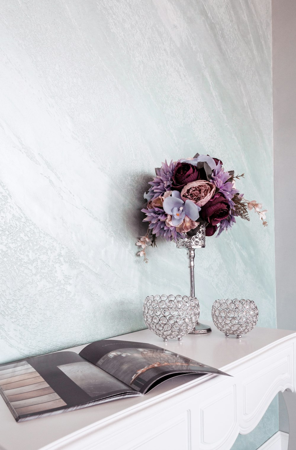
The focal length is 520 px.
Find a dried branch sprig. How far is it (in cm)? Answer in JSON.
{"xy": [144, 244], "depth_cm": 121.6}
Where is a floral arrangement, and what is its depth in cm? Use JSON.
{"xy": [193, 201], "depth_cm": 111.1}
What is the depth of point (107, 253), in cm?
115.9
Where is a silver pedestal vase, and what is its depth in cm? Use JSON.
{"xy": [191, 252], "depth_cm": 121.5}
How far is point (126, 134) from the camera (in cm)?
122.3
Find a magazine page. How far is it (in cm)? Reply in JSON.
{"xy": [140, 362], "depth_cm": 87.8}
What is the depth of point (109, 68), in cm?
118.8
